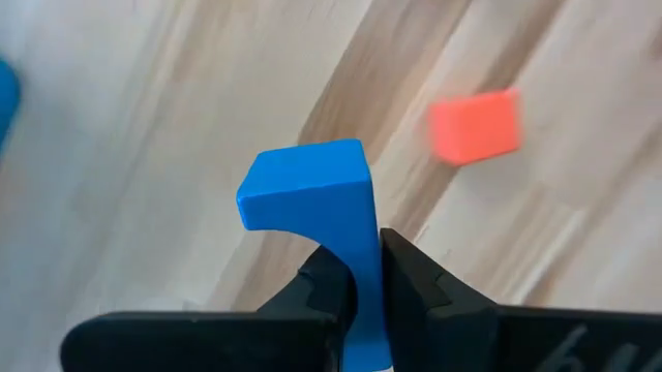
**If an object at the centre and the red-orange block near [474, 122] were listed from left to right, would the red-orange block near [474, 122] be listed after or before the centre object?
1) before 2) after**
2

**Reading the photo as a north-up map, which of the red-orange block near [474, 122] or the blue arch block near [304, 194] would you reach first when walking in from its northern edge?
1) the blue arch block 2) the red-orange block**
2

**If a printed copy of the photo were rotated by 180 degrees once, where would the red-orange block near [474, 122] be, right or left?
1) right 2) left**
2

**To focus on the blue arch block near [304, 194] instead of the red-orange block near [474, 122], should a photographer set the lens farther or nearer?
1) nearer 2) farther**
1

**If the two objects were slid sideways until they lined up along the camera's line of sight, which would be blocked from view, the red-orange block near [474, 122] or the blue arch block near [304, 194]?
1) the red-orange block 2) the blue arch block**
1

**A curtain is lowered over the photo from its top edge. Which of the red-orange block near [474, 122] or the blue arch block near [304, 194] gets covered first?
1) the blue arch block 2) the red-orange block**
2

